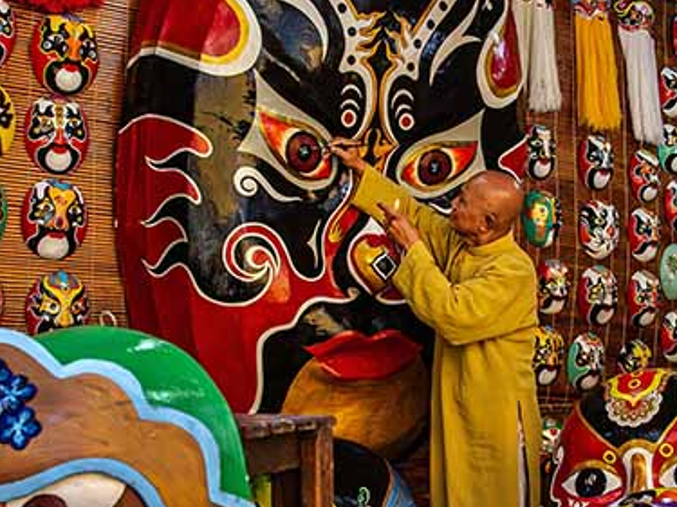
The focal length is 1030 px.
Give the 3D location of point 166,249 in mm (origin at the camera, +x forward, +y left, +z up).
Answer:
(3088, 482, 10)

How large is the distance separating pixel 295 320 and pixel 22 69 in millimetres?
1112

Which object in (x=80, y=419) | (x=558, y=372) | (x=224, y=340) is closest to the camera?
(x=80, y=419)

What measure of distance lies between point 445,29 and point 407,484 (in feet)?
5.12

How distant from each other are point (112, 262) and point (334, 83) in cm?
89

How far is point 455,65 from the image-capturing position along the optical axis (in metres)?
3.42

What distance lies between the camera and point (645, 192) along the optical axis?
14.8 feet

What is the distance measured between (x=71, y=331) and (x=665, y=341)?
356 centimetres

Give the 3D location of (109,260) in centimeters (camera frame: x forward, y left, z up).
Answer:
(336, 70, -2)

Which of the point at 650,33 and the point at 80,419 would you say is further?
the point at 650,33

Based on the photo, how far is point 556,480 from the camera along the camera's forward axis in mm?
3247

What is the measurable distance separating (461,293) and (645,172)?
1770 mm

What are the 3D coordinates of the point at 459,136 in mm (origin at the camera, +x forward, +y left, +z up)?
(3437, -410, 393)

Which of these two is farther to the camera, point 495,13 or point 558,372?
point 558,372

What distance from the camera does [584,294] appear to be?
14.0 feet

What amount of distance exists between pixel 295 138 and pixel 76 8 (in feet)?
2.61

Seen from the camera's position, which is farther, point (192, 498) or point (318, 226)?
point (318, 226)

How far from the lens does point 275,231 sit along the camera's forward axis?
3.13m

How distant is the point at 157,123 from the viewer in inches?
124

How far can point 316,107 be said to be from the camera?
3208 millimetres

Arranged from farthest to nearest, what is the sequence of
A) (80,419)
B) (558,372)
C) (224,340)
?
1. (558,372)
2. (224,340)
3. (80,419)

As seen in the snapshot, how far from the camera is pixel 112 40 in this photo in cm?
342

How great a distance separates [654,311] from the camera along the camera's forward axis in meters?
4.48
